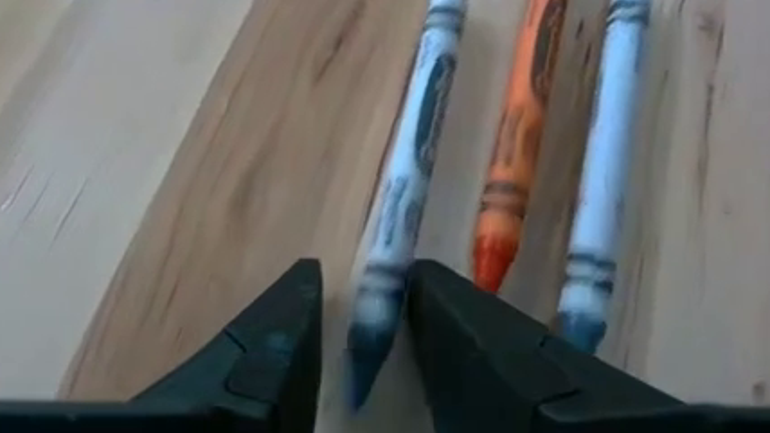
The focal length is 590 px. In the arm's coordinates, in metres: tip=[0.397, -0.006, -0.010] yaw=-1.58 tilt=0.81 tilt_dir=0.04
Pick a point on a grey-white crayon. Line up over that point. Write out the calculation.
Grey-white crayon: pixel (376, 315)
Going straight down, the gripper lands at: (376, 289)
Offset right in the picture ≈ 0.000 m
Offset up in the picture ≈ -0.006 m
Picture right, in the arm's axes = (cos(yaw), sin(yaw)) = (cos(-1.58), sin(-1.58)) = (-0.009, -1.000)
Picture up, in the arm's axes = (-sin(yaw), cos(yaw)) = (1.000, -0.009)
Move = offset right × picture right + offset up × picture up = 0.000 × (-0.009, -1.000) + (-0.006) × (1.000, -0.009) = (-0.006, 0.000) m
New position = tip + move = (0.397, -0.006) + (-0.006, 0.000) = (0.391, -0.006) m
Distance to move = √((-0.006)² + 0.000²) = 0.006 m
Lined up already (within 0.02 m)? 0.006 < 0.02, so yes
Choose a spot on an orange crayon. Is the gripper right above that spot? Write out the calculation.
Orange crayon: pixel (537, 49)
Going straight down, the gripper lands at: (376, 289)
Offset right in the picture ≈ 0.037 m
Offset up in the picture ≈ 0.049 m
Picture right, in the arm's axes = (cos(yaw), sin(yaw)) = (cos(-1.58), sin(-1.58)) = (-0.009, -1.000)
Picture up, in the arm's axes = (-sin(yaw), cos(yaw)) = (1.000, -0.009)
Move = offset right × picture right + offset up × picture up = 0.037 × (-0.009, -1.000) + 0.049 × (1.000, -0.009) = (0.049, -0.037) m
New position = tip + move = (0.397, -0.006) + (0.049, -0.037) = (0.446, -0.043) m
Distance to move = √(0.049² + (-0.037)²) = 0.061 m
Lined up (within 0.02 m)? 0.061 ≥ 0.02, so no
